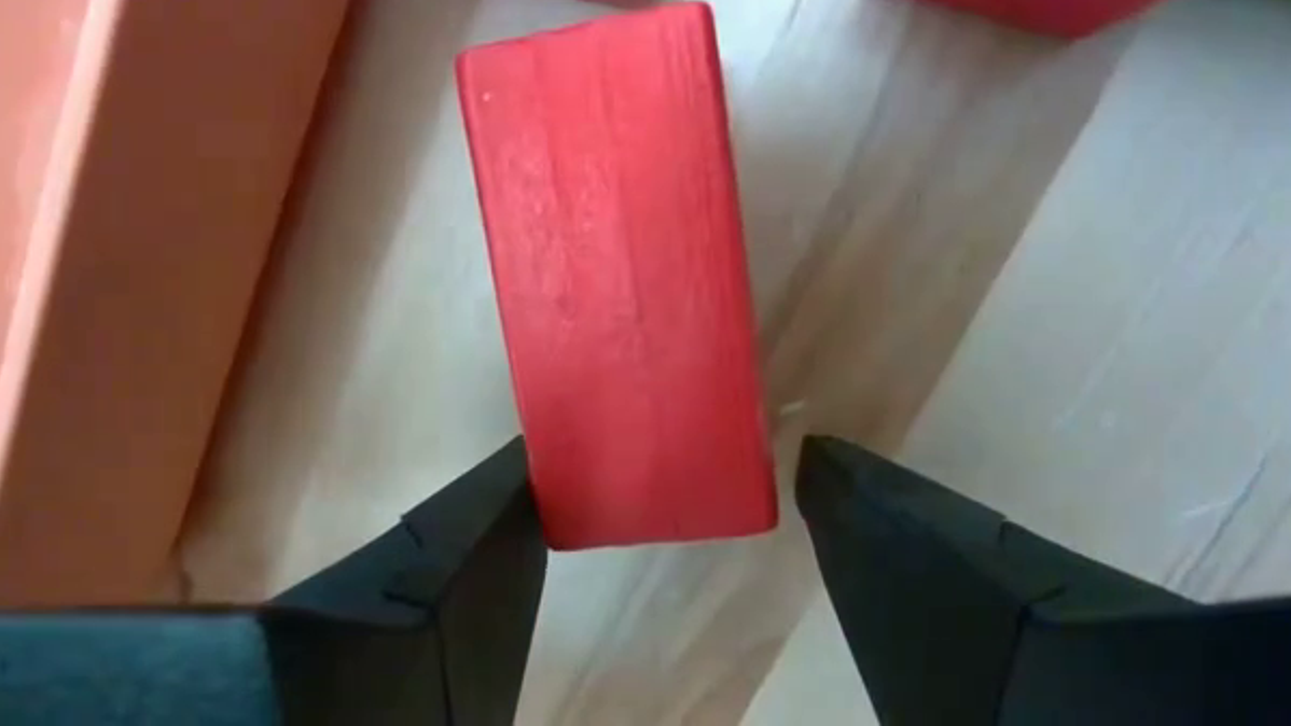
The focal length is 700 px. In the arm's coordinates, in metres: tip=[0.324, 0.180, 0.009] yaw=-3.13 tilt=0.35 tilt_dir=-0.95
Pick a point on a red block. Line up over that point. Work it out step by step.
Red block: at (617, 274)
Where the gripper would land: (682, 466)
Error right in the image ≈ -0.004 m
Error up in the image ≈ 0.029 m
Image right, in the arm's axes = (cos(yaw), sin(yaw)) = (cos(-3.13), sin(-3.13)) = (-1.000, -0.012)
Image up, in the arm's axes = (-sin(yaw), cos(yaw)) = (0.012, -1.000)
Move = error right · image right + error up · image up = -0.004 · (-1.000, -0.012) + 0.029 · (0.012, -1.000) = (0.004, -0.029) m
Target = tip + move = (0.324, 0.180) + (0.004, -0.029) = (0.328, 0.151) m
Length of the move = √(0.004² + (-0.029)²) = 0.029 m
Lined up to begin with (within 0.02 m)? 0.029 ≥ 0.02, so no
